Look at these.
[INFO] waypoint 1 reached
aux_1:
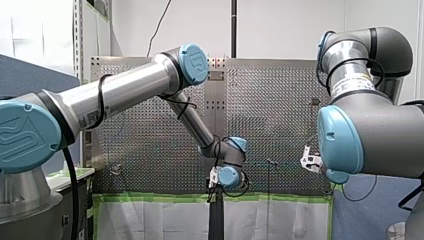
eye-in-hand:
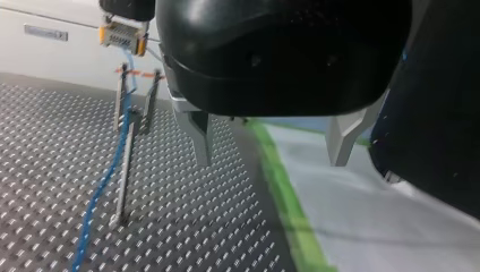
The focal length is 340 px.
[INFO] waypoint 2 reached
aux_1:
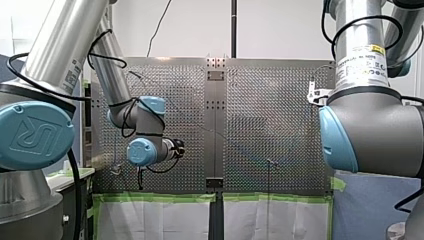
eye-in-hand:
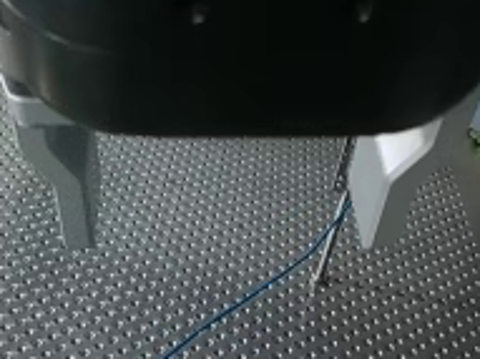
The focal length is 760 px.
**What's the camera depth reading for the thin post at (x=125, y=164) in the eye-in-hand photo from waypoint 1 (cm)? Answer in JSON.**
{"estimate_cm": 34.2}

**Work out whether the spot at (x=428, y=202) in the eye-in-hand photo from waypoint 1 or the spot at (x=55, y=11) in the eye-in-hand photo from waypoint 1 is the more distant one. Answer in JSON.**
{"estimate": "spot at (x=55, y=11) in the eye-in-hand photo from waypoint 1"}

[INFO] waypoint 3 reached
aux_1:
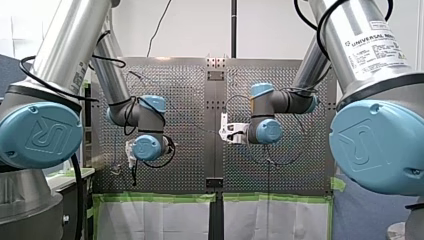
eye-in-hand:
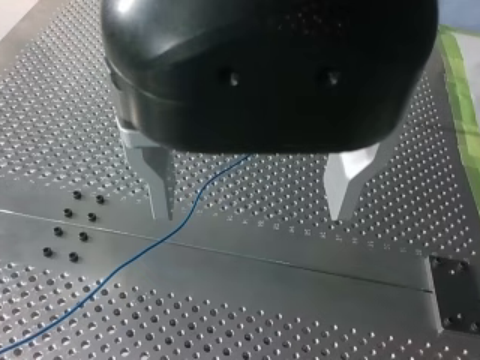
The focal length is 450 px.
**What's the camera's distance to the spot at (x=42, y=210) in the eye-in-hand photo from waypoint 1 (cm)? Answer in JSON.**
{"estimate_cm": 36.0}

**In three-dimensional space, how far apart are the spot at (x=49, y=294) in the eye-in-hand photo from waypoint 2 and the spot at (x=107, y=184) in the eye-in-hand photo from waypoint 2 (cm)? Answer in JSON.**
{"estimate_cm": 18.9}

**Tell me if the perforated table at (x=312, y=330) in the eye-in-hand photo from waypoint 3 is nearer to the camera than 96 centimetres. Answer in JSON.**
{"estimate": true}

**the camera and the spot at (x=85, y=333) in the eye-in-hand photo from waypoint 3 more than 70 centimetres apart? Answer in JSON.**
{"estimate": false}

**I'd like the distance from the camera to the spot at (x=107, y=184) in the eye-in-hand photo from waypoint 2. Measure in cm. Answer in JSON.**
{"estimate_cm": 82.3}

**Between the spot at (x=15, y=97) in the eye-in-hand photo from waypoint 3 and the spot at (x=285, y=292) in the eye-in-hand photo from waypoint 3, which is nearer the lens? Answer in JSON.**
{"estimate": "spot at (x=285, y=292) in the eye-in-hand photo from waypoint 3"}

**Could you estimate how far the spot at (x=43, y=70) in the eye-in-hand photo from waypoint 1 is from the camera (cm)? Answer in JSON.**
{"estimate_cm": 106.7}

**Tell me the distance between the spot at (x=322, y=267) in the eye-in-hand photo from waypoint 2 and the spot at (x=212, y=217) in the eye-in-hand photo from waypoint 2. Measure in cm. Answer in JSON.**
{"estimate_cm": 13.4}

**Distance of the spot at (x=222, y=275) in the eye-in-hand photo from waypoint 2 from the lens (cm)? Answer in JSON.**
{"estimate_cm": 73.3}

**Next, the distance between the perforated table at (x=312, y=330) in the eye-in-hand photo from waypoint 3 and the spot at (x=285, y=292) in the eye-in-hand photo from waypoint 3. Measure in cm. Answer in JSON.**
{"estimate_cm": 5.0}

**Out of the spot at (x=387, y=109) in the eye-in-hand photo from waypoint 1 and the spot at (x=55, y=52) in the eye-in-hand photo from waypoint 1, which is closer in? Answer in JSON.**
{"estimate": "spot at (x=387, y=109) in the eye-in-hand photo from waypoint 1"}

